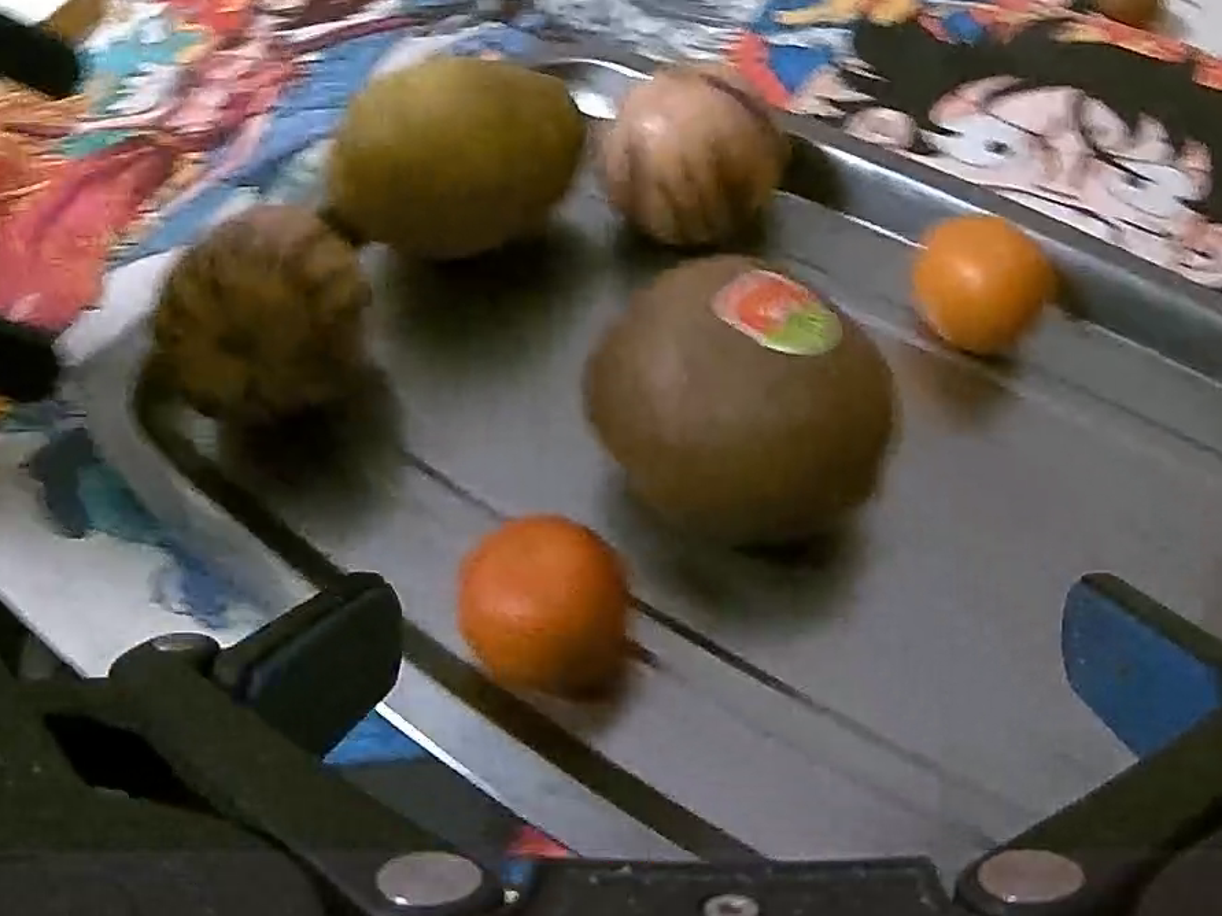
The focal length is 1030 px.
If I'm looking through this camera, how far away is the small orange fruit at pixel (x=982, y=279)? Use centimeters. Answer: 24.4 centimeters
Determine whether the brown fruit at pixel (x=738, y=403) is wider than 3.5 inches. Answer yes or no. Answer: No
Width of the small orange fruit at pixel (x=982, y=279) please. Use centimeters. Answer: 3.4 centimeters
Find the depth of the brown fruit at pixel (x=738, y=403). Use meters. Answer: 0.192 meters
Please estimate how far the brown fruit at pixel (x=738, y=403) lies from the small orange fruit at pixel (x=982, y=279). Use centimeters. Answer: 8.3 centimeters
